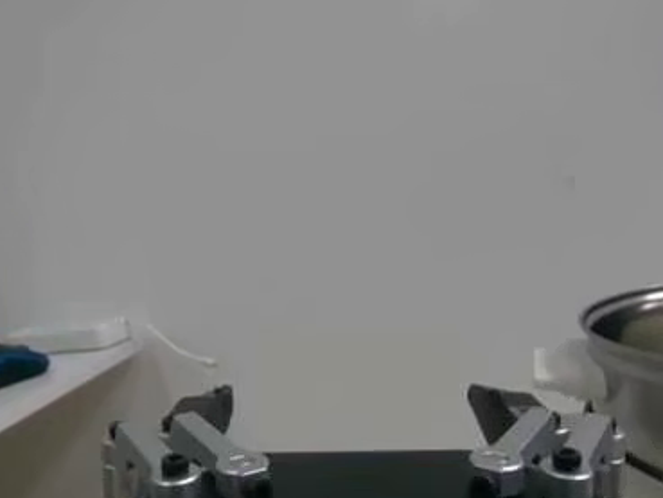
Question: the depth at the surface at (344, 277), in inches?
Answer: About 27.8 inches from the camera.

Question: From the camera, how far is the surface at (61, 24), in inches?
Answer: About 29.3 inches from the camera.

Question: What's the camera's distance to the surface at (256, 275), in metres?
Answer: I'd say 0.720 metres.

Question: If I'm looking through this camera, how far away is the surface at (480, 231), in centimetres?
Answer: Maybe 68.7 centimetres.

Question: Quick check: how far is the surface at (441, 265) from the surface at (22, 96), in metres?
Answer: Somewhere around 0.572 metres.

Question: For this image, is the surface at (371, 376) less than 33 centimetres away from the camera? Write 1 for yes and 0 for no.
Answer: 0

